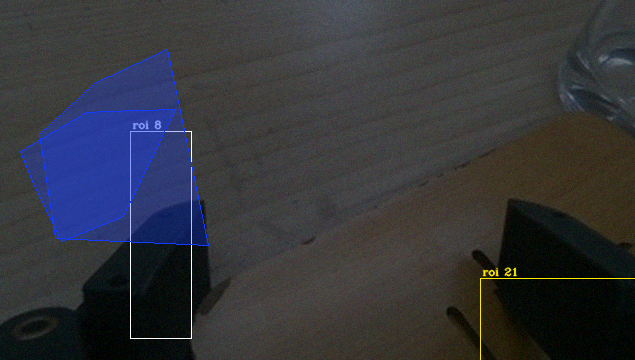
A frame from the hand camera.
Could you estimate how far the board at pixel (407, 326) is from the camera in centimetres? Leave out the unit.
8.3

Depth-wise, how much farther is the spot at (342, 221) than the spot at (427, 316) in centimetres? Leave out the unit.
3.4

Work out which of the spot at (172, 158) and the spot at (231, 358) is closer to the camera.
spot at (231, 358)

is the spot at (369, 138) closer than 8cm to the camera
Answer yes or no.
no

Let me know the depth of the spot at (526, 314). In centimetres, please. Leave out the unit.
8.2

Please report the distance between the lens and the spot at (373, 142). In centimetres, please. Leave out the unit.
13.7

